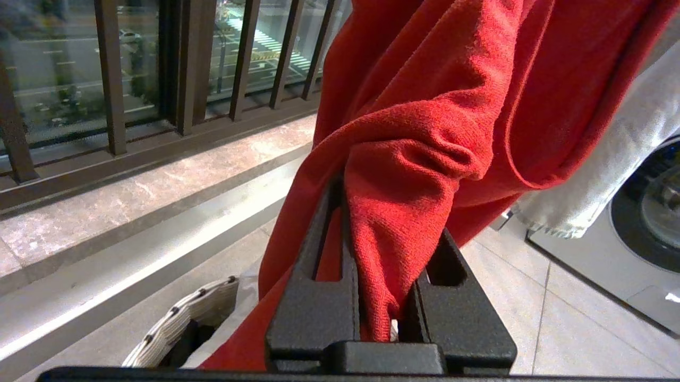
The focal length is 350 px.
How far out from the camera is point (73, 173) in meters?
0.54

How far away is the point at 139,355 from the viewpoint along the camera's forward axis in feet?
1.27

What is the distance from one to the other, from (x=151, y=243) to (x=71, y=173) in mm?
186

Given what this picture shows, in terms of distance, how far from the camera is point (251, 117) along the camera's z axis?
0.81 m

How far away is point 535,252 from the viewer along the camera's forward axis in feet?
4.66

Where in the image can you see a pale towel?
(600, 170)

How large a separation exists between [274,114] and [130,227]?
1.395 ft

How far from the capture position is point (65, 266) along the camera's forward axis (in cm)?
52.1

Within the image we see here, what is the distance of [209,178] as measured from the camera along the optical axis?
0.70 metres

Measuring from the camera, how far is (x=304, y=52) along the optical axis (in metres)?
0.91

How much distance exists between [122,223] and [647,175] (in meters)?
1.47

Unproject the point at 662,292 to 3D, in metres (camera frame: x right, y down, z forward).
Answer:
(1.155, 0.351, 1.229)

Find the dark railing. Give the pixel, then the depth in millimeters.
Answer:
(111, 79), 507 millimeters

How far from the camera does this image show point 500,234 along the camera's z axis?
142.2 centimetres

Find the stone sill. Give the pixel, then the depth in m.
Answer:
(133, 196), 0.607 m

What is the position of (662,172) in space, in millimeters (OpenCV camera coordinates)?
(1024, -70, 1087)

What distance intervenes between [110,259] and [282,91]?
1.667ft

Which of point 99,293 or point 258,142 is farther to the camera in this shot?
point 258,142

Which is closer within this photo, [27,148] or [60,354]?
[27,148]

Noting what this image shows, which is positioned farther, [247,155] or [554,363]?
[554,363]
